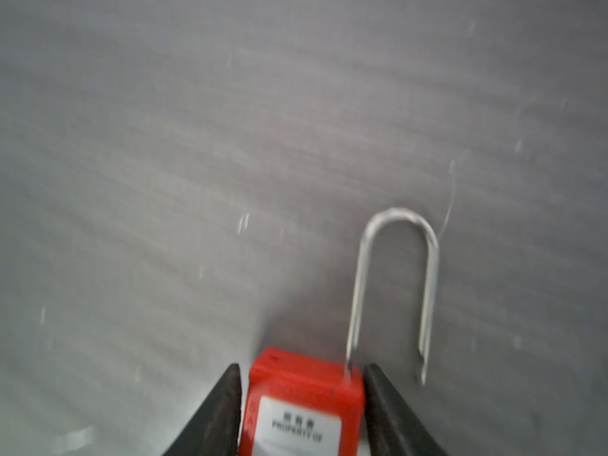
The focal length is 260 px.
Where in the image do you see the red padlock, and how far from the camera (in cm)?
(303,394), 7.8 cm

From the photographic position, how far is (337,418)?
76mm

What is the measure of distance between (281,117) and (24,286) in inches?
6.02

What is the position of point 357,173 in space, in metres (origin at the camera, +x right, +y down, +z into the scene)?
(0.022, -0.021, 0.107)

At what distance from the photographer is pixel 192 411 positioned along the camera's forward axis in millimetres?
109

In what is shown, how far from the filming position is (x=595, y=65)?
0.096 m

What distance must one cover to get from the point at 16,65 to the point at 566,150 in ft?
0.896

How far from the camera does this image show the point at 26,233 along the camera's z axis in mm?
133

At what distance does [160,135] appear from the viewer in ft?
0.411

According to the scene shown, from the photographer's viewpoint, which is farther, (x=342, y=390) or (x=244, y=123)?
(x=244, y=123)

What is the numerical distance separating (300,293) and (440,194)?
68 millimetres

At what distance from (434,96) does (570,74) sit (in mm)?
49

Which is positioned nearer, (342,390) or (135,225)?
(342,390)

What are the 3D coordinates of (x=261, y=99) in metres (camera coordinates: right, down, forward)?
(-0.020, -0.055, 0.118)

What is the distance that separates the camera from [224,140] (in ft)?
0.391

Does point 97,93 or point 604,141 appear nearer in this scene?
point 604,141

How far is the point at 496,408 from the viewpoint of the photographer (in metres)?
0.091

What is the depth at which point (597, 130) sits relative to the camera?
9.4 centimetres
